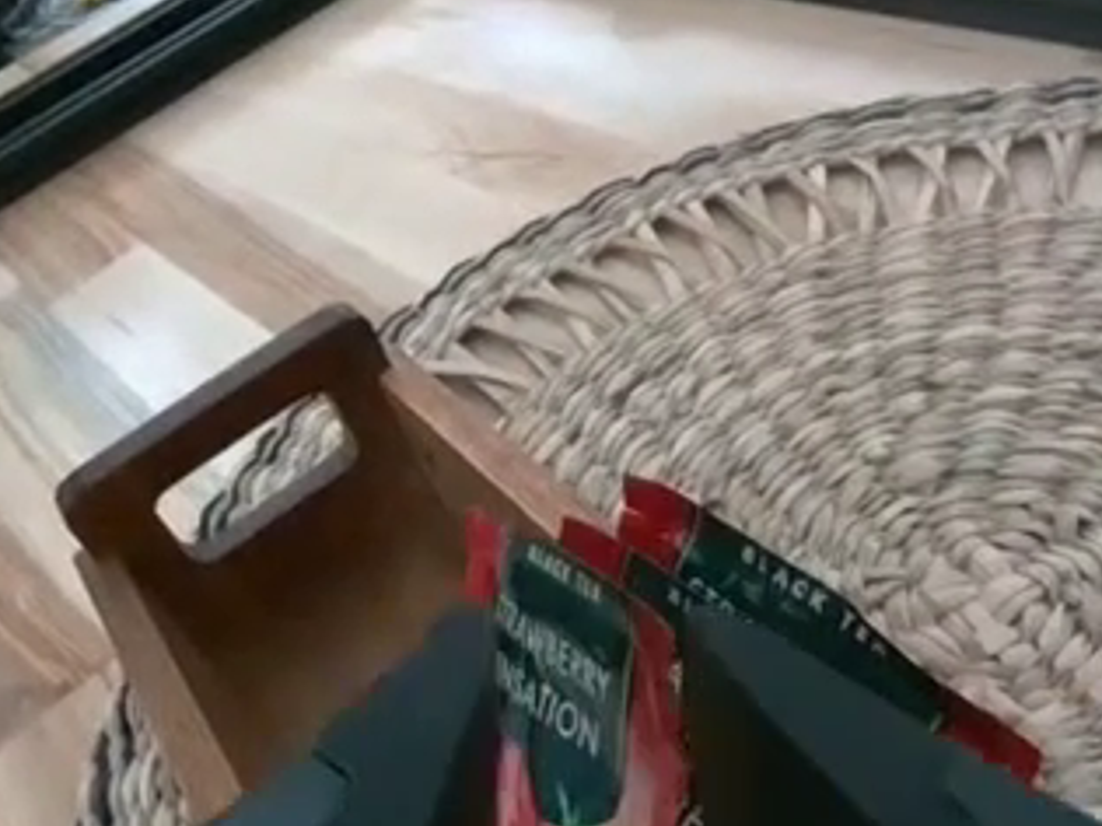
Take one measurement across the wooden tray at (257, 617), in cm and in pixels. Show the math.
Real span ≈ 7.8 cm
Opposite edges: (120, 661), (469, 409)
Span in the image = √((469 − 120)² + (661 − 409)²) = 430 px
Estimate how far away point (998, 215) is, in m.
0.285
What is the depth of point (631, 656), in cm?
12.5
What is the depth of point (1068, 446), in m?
0.228
